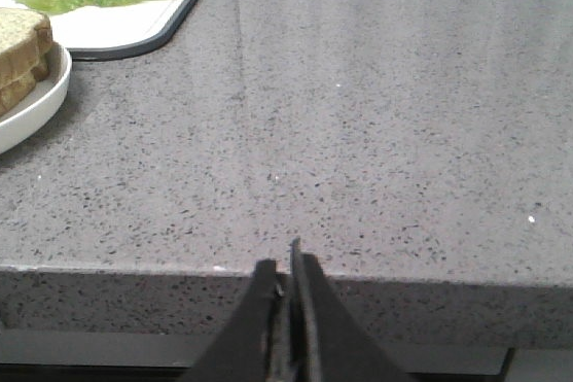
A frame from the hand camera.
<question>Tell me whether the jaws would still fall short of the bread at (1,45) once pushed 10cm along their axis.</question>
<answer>yes</answer>
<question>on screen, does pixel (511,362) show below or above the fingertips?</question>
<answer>below</answer>
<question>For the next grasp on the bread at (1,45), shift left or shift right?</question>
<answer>left</answer>
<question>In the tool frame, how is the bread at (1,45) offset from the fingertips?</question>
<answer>15.9cm left, 2.9cm up, 19.1cm forward</answer>
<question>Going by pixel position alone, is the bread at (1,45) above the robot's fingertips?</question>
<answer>yes</answer>
